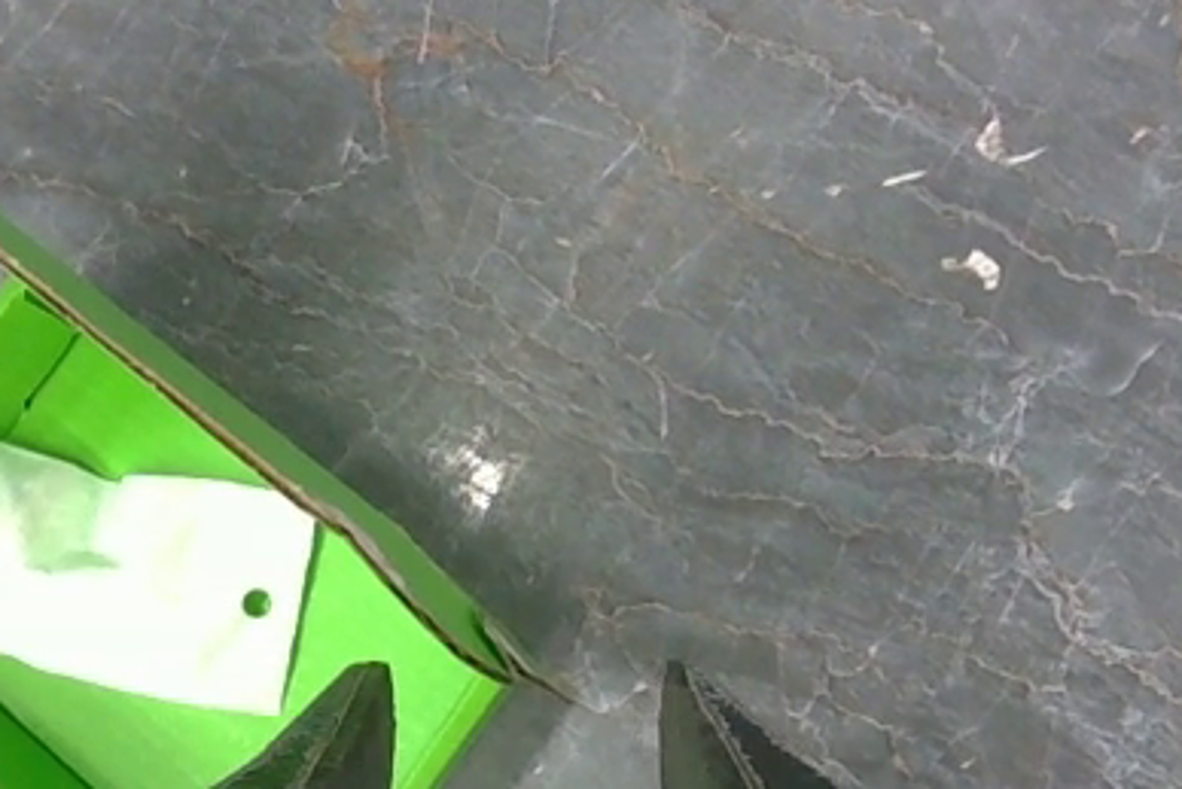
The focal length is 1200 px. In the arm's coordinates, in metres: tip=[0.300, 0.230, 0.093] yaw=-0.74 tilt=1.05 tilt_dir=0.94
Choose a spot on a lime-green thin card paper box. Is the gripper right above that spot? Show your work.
Lime-green thin card paper box: pixel (53, 376)
Where the gripper would land: (602, 706)
Offset right in the image ≈ -0.117 m
Offset up in the image ≈ 0.072 m
Image right, in the arm's axes = (cos(yaw), sin(yaw)) = (cos(-0.74), sin(-0.74)) = (0.738, -0.674)
Image up, in the arm's axes = (-sin(yaw), cos(yaw)) = (0.674, 0.738)
Move = offset right × image right + offset up × image up = -0.117 × (0.738, -0.674) + 0.072 × (0.674, 0.738) = (-0.038, 0.132) m
Goal = tip + move = (0.300, 0.230) + (-0.038, 0.132) = (0.262, 0.362) m
Distance to move = √((-0.038)² + 0.132²) = 0.137 m
Lined up (within 0.02 m)? 0.137 ≥ 0.02, so no
